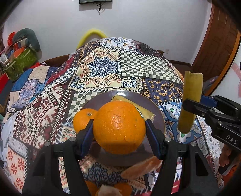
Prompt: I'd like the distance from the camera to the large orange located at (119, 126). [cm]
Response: 8.5 cm

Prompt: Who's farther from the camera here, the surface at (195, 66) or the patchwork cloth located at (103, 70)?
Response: the surface at (195, 66)

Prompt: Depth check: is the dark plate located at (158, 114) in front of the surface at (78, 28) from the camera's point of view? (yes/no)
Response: yes

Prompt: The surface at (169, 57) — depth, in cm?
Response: 154.0 cm

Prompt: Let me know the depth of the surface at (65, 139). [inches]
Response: 6.0 in

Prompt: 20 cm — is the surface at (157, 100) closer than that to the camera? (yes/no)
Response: no

